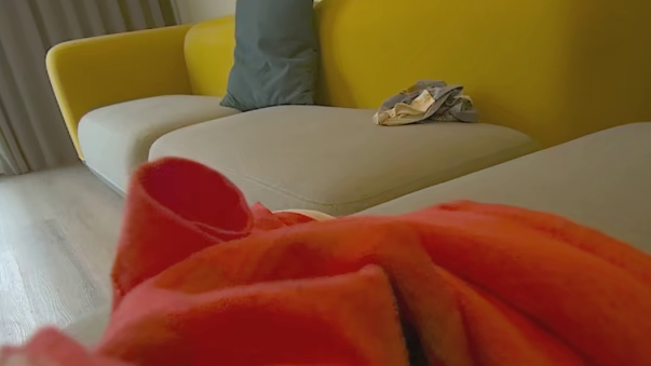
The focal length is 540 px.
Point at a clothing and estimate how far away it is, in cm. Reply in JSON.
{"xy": [437, 99], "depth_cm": 110.6}
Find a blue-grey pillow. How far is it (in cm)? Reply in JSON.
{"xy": [273, 76], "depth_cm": 169.1}
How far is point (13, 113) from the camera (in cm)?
303.6
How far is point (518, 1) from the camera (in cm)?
107.0
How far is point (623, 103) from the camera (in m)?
1.104
